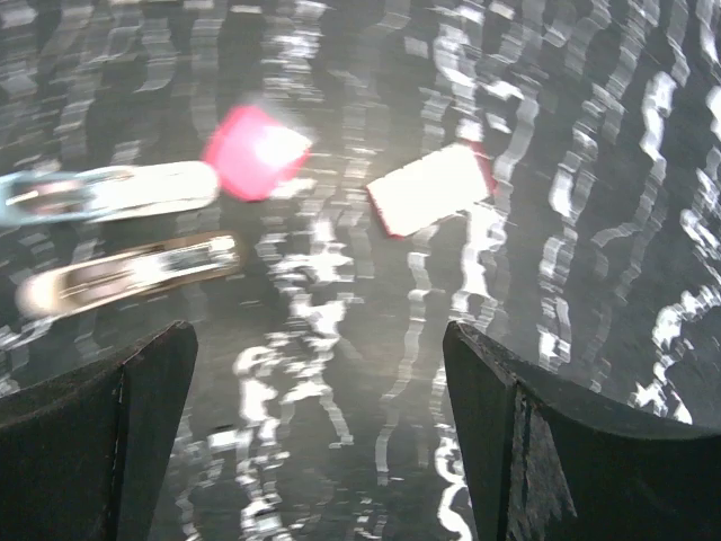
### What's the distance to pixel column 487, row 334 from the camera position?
approximately 329 millimeters

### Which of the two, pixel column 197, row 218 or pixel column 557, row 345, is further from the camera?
pixel column 557, row 345

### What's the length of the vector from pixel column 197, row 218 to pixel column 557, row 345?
approximately 251 millimeters

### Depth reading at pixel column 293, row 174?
approximately 295 millimeters

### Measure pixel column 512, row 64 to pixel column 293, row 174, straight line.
approximately 154 millimeters

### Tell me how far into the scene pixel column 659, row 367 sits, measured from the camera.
approximately 355 millimeters

